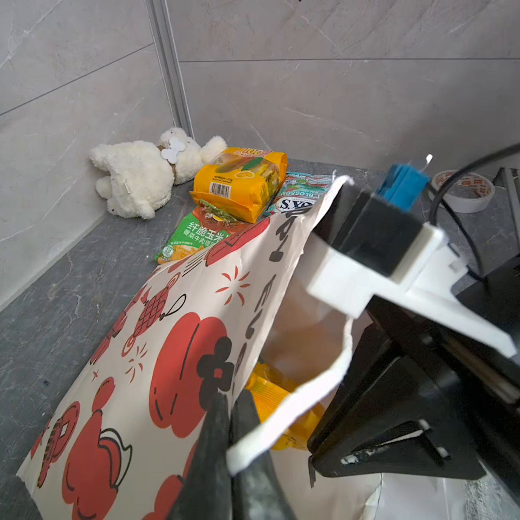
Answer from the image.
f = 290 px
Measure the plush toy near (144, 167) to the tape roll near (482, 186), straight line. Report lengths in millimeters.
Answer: roughly 608 millimeters
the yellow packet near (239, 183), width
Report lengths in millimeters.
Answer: roughly 144 millimeters
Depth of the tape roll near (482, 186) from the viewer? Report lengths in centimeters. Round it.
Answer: That's 51 centimeters.
